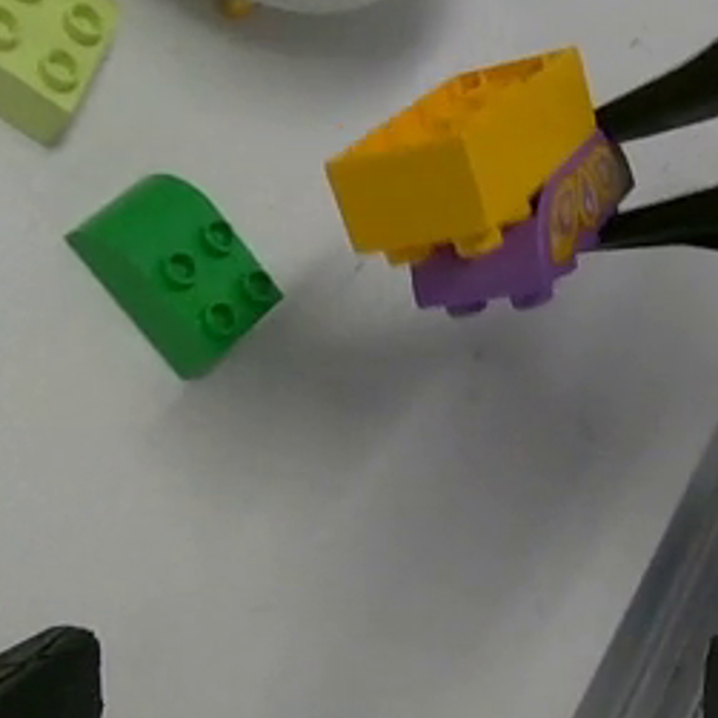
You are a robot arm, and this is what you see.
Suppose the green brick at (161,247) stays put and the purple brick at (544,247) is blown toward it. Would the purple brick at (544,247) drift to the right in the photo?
No.
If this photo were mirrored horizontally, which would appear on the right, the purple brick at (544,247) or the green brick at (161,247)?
The green brick.
